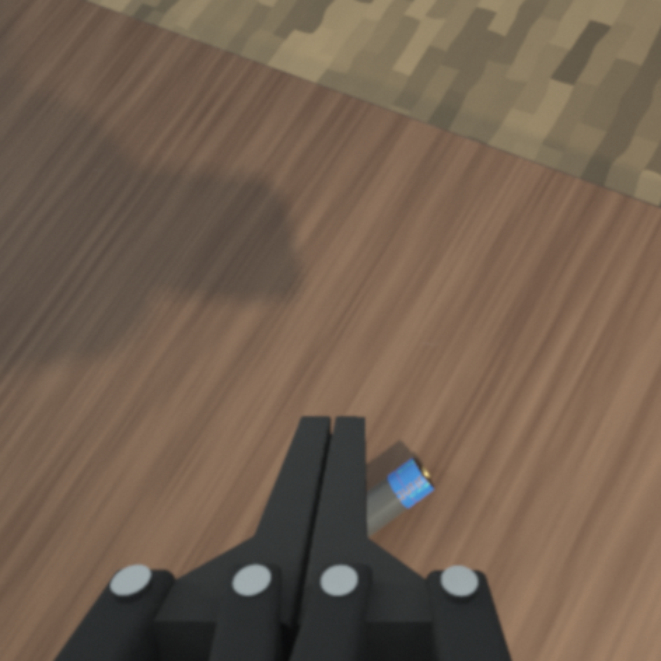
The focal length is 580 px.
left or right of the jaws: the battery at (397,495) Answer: right
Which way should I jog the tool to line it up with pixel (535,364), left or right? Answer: right
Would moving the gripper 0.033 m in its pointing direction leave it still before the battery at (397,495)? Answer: Yes
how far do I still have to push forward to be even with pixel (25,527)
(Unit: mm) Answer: 110
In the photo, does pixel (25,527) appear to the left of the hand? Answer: Yes
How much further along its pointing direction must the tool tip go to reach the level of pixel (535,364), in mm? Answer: 113
